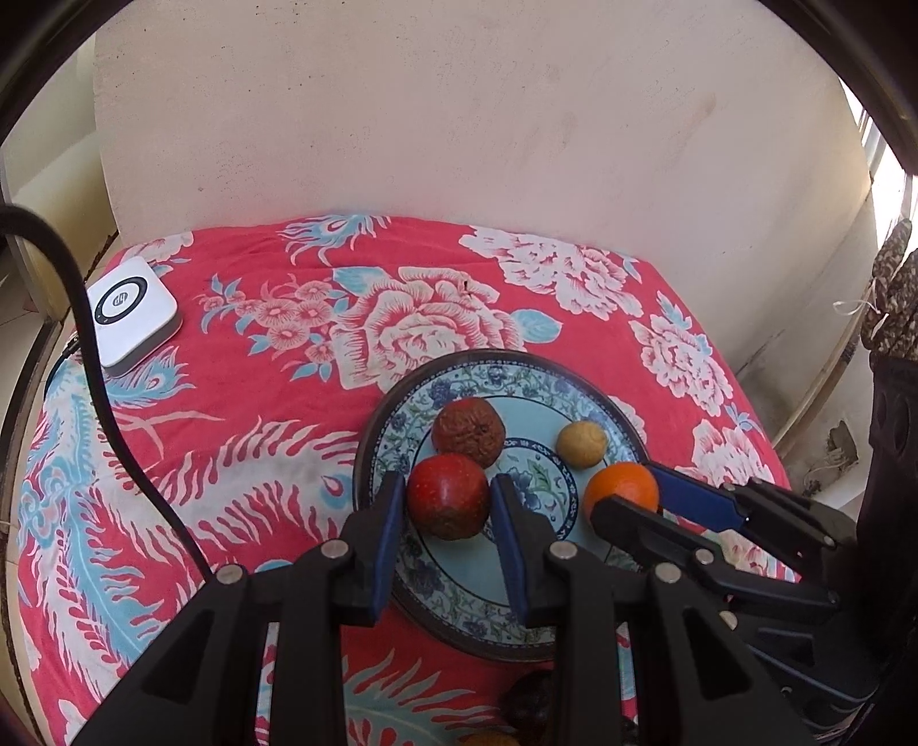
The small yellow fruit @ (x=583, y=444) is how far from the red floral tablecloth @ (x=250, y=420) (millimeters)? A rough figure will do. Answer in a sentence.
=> The actual distance between the red floral tablecloth @ (x=250, y=420) and the small yellow fruit @ (x=583, y=444) is close to 152 mm.
